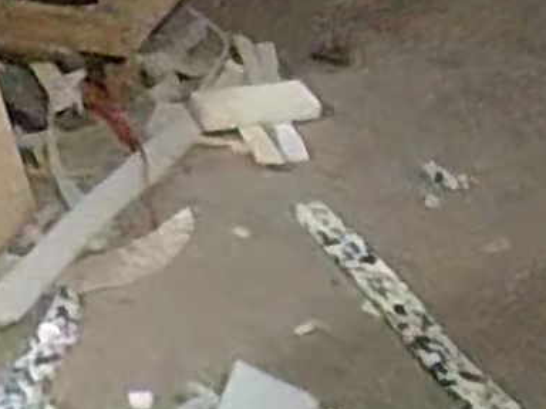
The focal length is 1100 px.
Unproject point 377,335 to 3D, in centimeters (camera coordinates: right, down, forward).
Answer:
(11.6, 14.6, 123.6)

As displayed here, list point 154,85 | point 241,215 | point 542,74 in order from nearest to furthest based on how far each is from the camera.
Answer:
point 241,215, point 154,85, point 542,74

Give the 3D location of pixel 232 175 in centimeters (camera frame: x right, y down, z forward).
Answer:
(-5.5, -4.0, 149.3)

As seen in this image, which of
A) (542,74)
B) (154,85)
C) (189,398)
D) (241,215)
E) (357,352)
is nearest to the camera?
(189,398)

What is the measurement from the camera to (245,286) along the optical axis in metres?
1.322

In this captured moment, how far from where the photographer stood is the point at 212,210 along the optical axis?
1.438 meters

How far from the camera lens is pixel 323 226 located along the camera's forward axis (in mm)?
1376

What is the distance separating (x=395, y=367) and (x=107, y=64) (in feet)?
2.377

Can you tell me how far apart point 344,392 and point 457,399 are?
115 millimetres

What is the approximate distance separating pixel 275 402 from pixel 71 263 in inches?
14.50

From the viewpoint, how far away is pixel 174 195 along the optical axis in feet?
4.724

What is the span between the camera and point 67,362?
117.3 centimetres

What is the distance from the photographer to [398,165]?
160.4 cm

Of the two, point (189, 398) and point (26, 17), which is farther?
point (26, 17)

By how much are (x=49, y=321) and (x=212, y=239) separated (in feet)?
0.864

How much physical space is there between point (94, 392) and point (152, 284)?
8.73 inches

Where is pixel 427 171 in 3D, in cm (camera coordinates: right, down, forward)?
(21.3, -4.6, 153.4)

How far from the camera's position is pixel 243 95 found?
64.81 inches

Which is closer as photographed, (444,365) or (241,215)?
(444,365)

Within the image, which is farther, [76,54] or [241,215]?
[76,54]

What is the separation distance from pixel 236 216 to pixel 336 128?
0.361 m

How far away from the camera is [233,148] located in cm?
152.6

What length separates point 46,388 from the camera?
1136mm
